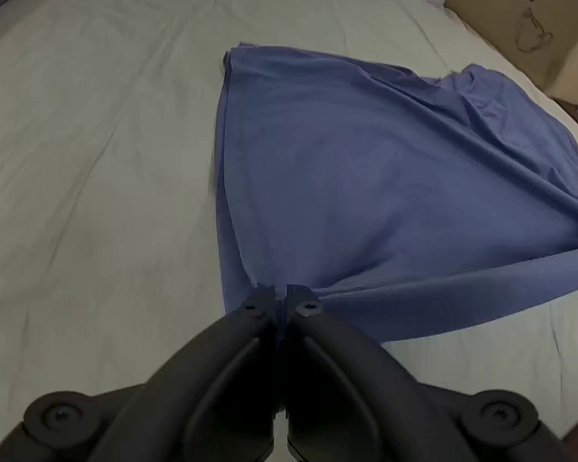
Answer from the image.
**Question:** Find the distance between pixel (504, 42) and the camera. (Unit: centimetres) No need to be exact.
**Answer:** roughly 68 cm

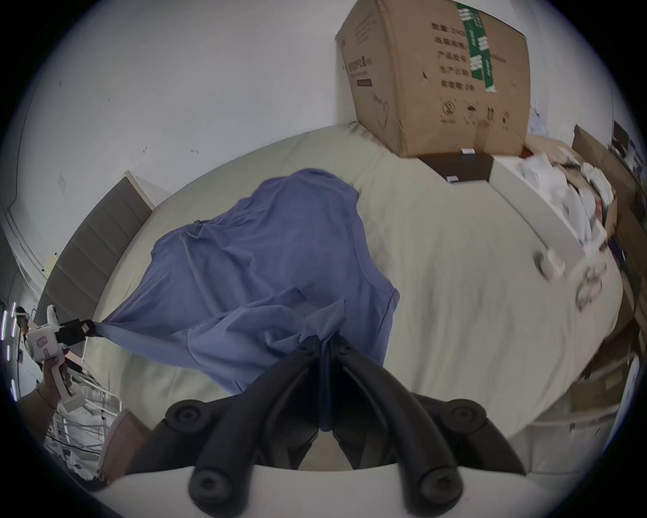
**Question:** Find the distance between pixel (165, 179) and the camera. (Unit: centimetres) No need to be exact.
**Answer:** roughly 93 cm

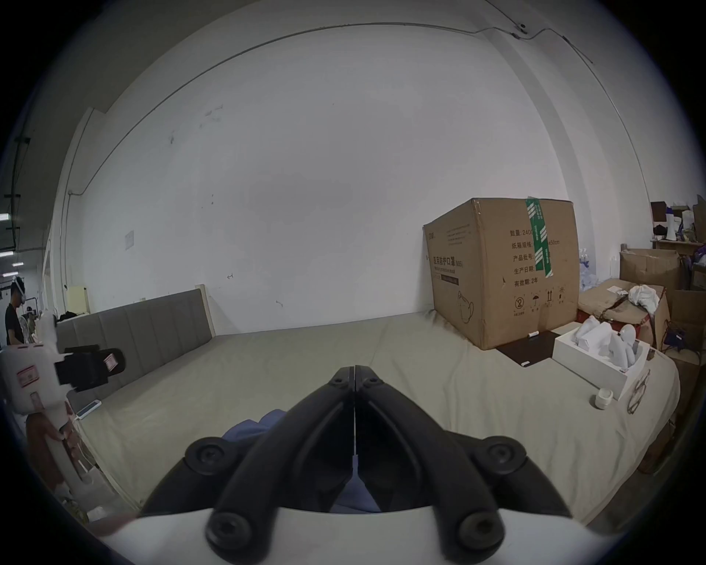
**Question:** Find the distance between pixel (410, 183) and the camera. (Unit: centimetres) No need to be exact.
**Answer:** roughly 112 cm

